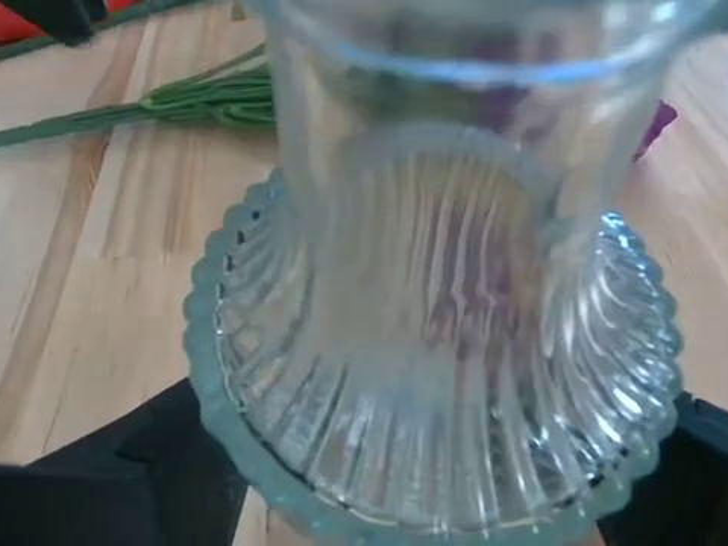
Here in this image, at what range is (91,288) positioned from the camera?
164mm

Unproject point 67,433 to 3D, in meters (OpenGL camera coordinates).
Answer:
(-0.083, -0.045, -0.136)

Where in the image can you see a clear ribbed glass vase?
[433, 304]

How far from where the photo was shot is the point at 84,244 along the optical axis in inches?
6.90

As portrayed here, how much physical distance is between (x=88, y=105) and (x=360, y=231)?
0.703ft

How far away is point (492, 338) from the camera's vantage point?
0.207 feet

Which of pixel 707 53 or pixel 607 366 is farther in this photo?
pixel 707 53

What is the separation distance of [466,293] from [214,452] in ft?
0.14

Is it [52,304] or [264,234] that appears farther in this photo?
[52,304]

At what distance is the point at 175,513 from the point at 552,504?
0.05 m

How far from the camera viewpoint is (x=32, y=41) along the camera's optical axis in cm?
24.9

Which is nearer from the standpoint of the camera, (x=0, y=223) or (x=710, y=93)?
(x=0, y=223)

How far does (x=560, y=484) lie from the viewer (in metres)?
0.06

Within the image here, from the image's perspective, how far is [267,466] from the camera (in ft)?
0.21

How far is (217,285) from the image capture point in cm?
7.6

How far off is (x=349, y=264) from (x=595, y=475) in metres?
0.04

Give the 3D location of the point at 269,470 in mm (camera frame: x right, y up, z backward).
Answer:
(-12, -26, -65)

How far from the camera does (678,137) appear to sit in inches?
7.91
